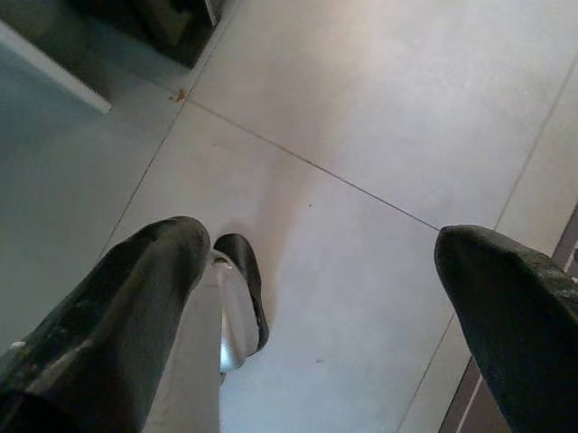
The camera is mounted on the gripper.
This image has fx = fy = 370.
Estimate how far from the lens pixel [315, 115] is. (in mm) Digits only. Answer: 608
Estimate how far from the lens pixel [425, 122] is. (in mm) Digits only. Answer: 605
Estimate how far from the lens pixel [160, 142] is. (in mm) Digits only. Answer: 618
Estimate how far from the lens pixel [336, 270] is. (in mm) Digits only. Answer: 597
Estimate how far from the lens pixel [472, 133] is. (in mm) Digits only. Answer: 603
